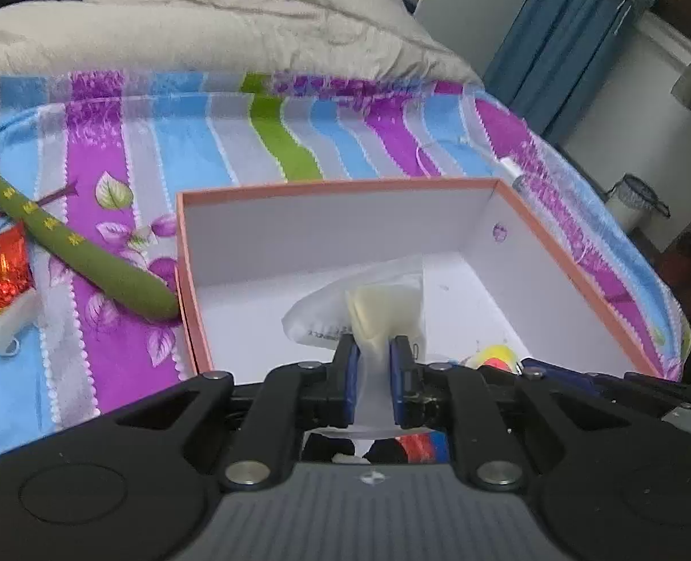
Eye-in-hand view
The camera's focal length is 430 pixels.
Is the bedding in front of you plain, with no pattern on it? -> No, it's striped and patterned.
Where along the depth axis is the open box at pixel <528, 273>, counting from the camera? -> 43 cm
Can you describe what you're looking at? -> My black gripper is holding a translucent, pale plastic item over an open white box with an orange-brown rim, which sits on a colorful bed with a long green object to its left.
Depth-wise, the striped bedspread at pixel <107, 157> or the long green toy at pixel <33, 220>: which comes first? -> The long green toy
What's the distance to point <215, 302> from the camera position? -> 39 cm
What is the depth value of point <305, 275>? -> 44 cm
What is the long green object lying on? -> The long green object is lying on the bedspread.
